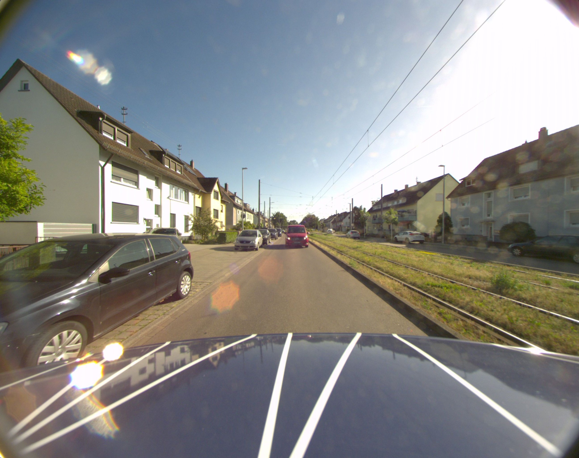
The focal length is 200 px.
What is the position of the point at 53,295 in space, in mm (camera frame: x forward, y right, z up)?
(2273, -2652, -716)

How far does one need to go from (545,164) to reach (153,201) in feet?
119

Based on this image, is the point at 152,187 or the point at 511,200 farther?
the point at 511,200

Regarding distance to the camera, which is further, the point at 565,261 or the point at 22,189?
the point at 565,261

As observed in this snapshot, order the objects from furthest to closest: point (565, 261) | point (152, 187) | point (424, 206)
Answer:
point (424, 206)
point (152, 187)
point (565, 261)

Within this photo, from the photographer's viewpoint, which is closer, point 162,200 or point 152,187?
point 152,187

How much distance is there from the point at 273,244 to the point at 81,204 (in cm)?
1461

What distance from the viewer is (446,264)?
922 cm

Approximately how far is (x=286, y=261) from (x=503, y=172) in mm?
29358

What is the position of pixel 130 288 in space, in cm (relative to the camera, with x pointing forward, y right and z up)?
(305, -241, -85)

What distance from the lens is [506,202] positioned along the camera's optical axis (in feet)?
71.0

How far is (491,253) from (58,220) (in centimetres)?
2855

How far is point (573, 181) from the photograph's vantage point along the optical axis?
1678cm

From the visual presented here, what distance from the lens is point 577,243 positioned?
33.6 ft

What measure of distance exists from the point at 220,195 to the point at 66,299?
30.1m

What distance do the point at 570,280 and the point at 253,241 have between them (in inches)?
535

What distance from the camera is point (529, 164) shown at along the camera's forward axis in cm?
2039

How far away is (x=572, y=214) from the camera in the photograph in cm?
1676

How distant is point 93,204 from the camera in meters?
12.5

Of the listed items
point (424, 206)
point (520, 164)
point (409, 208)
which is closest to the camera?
point (520, 164)

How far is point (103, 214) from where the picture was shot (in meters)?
12.7

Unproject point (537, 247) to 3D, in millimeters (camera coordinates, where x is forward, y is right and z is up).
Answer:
(11023, 13367, -866)

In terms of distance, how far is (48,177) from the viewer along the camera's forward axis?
12.5 meters
